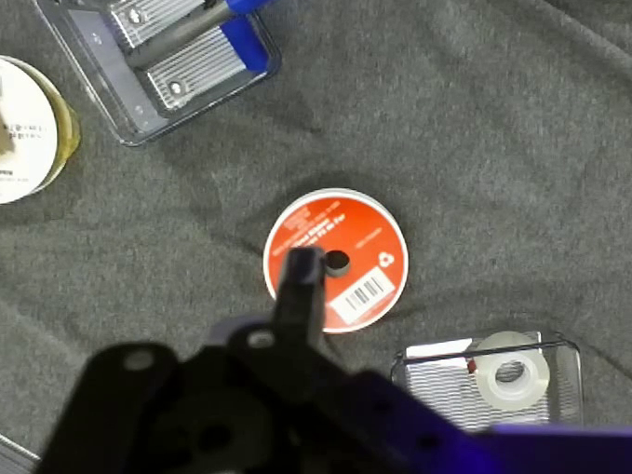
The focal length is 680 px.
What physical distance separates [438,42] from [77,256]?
30.2cm

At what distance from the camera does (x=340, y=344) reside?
52.3 centimetres

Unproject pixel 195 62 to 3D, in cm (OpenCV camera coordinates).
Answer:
(-7.5, -11.0, 43.7)

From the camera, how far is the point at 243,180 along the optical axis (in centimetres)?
49.9

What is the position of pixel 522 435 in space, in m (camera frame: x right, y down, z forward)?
(0.029, 0.028, 0.096)

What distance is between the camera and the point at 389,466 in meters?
0.083

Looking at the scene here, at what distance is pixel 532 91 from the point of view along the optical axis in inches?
18.49

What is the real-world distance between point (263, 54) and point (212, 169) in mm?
106

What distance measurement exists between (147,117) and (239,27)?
0.080 m

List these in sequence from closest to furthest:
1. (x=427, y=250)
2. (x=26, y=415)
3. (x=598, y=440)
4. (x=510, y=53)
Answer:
(x=598, y=440) < (x=510, y=53) < (x=427, y=250) < (x=26, y=415)

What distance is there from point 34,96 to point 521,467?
1.518 ft

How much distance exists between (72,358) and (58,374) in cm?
1.7

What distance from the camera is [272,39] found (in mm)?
474

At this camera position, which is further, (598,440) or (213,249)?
(213,249)

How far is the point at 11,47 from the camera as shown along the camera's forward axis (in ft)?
1.602

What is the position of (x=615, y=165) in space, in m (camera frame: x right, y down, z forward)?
(0.219, -0.052, 0.477)

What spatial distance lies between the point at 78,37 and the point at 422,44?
22.0 centimetres

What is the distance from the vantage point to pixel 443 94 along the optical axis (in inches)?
18.71

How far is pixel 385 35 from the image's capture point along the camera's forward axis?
468 millimetres

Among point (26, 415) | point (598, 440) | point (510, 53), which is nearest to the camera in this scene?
point (598, 440)

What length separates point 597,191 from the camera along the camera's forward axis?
483 millimetres

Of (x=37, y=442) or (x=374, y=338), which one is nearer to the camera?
(x=374, y=338)
